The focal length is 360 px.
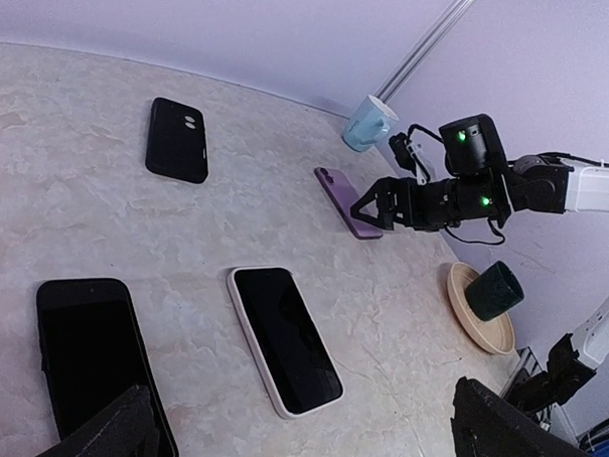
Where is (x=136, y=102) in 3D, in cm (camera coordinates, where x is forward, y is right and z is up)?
(42.8, -22.9, 17.3)

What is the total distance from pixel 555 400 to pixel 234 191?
587 millimetres

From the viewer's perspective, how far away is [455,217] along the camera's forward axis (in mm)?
423

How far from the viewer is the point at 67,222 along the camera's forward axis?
26.3 centimetres

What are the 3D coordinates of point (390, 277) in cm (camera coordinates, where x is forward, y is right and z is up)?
(50.8, 12.5, -7.1)

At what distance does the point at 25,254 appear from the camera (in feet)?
0.725

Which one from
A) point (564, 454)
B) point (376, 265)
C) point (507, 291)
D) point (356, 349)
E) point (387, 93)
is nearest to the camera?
point (564, 454)

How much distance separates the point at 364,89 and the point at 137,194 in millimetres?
713

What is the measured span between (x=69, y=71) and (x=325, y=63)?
0.539 metres

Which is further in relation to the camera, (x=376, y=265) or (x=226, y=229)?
(x=376, y=265)

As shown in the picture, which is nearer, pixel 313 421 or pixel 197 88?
pixel 313 421

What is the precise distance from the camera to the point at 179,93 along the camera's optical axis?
1.660 feet

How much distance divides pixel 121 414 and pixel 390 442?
12.51 inches

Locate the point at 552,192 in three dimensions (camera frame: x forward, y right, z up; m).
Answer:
(0.337, 0.283, 0.041)

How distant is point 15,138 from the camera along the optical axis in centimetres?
27.2

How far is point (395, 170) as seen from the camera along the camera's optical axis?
34.27 inches

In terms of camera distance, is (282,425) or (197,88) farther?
(197,88)

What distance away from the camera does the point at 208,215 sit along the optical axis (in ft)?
1.235

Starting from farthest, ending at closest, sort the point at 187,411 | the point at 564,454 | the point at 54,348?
1. the point at 187,411
2. the point at 54,348
3. the point at 564,454

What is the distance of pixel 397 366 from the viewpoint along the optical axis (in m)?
0.390

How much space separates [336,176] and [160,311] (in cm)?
40.9

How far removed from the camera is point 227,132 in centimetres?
51.0

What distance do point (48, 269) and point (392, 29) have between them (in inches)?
32.46
